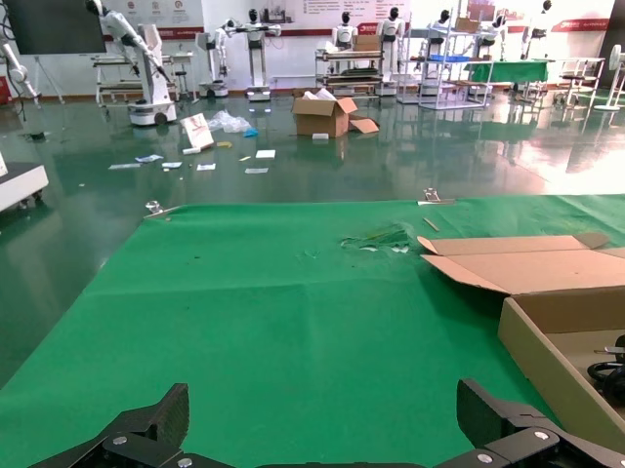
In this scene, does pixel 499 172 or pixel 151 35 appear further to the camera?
pixel 151 35

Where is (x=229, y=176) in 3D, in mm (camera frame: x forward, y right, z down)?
(3168, -668, -456)

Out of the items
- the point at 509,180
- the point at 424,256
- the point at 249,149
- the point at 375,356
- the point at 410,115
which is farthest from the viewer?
the point at 410,115

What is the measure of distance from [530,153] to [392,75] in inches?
93.38

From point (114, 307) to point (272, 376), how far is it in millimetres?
255

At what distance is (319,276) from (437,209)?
14.37 inches

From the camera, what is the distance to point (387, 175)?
3090mm

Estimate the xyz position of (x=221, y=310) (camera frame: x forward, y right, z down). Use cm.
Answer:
(49.8, -11.5, 10.2)

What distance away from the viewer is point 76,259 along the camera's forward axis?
2021mm

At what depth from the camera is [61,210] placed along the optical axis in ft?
8.449

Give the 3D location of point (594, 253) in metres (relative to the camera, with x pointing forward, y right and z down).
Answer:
(0.584, 0.438, 0.032)

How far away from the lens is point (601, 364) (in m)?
0.371

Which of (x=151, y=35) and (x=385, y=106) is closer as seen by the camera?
(x=151, y=35)

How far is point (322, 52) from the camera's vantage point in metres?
4.781

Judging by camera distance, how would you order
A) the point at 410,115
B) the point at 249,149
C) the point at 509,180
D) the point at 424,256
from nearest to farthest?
the point at 424,256, the point at 509,180, the point at 249,149, the point at 410,115

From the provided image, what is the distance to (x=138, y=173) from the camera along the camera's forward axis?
3.223 m

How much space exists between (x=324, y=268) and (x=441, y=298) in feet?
0.571

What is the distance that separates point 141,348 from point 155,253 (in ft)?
0.768

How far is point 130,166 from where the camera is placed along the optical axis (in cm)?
336.2

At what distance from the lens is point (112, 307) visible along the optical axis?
511 mm

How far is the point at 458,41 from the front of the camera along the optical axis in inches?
185.00

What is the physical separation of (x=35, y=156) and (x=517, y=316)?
14.345ft

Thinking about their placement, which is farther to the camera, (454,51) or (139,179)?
(454,51)
